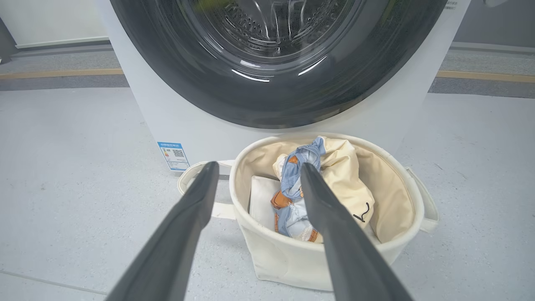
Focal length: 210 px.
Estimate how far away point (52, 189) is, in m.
0.642
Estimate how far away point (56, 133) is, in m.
0.894
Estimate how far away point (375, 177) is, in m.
0.405
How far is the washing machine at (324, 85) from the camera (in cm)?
42.1
